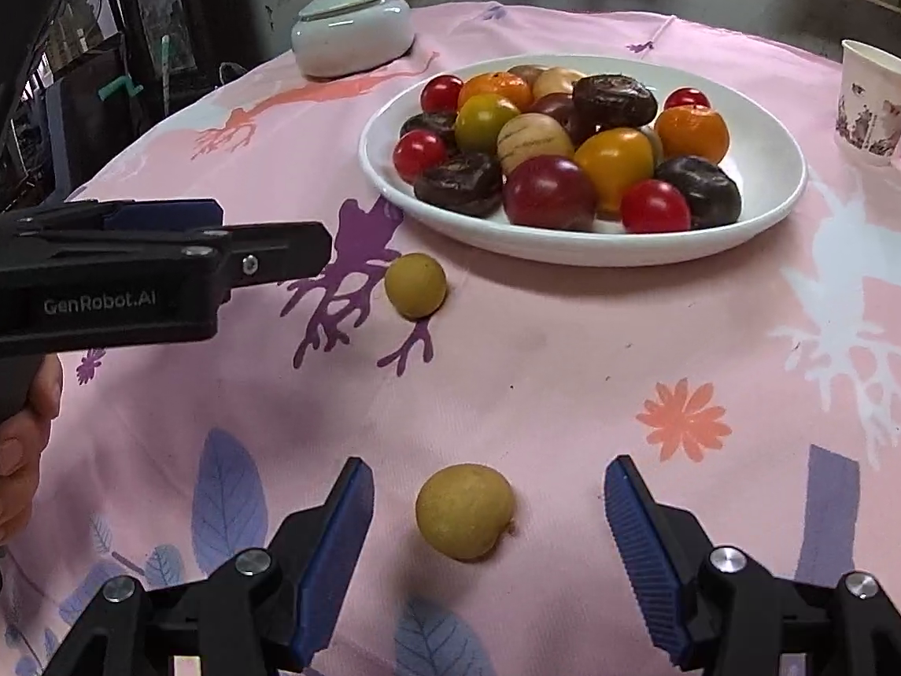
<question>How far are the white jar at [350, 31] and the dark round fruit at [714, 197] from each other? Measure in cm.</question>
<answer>40.3</answer>
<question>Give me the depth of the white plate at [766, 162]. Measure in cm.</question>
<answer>23.6</answer>
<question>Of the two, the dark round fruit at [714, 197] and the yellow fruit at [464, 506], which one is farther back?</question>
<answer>dark round fruit</answer>
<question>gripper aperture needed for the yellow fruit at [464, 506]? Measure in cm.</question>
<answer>2.6</answer>
